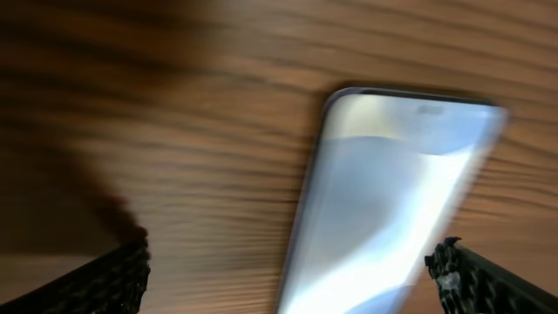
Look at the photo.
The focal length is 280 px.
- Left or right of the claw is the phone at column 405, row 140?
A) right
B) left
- A
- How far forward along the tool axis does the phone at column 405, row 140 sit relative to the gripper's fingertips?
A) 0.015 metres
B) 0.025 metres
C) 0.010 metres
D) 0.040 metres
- B
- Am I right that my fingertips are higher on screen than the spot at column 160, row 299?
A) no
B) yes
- B
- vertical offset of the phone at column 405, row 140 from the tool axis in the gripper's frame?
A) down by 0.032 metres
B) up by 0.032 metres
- B
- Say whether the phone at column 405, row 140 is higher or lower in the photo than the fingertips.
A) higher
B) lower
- A
